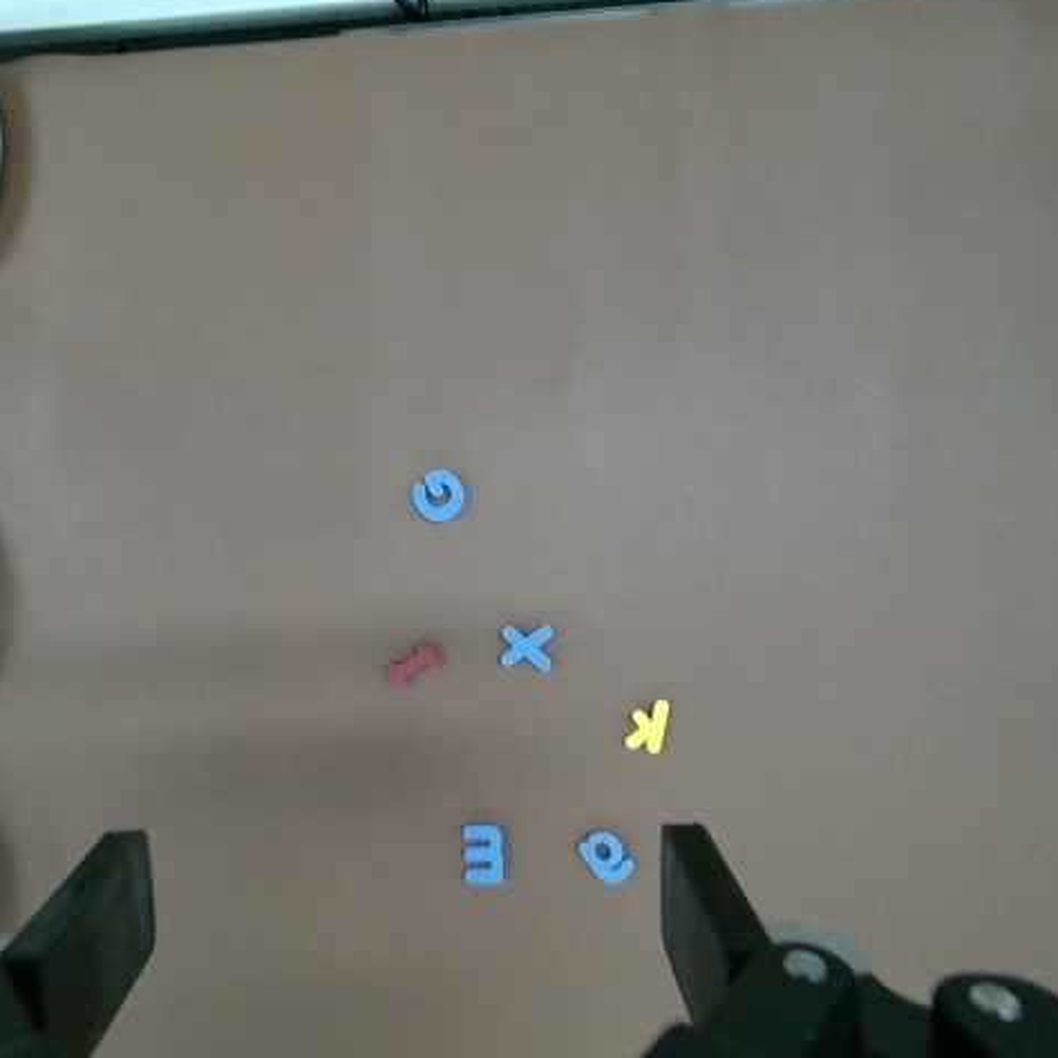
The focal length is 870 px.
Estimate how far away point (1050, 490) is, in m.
0.524
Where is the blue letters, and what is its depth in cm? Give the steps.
Position in the image: (486, 855)
Opposite edges: (484, 822), (484, 884)
Apparent size = 884 − 822 = 62 px
Physical size ≈ 4.0 cm
Depth = focal length × physical size / apparent size = 870 × 4.0 / 62 = 56.1 cm
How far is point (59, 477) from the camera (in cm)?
57.1
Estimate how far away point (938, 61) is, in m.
0.533
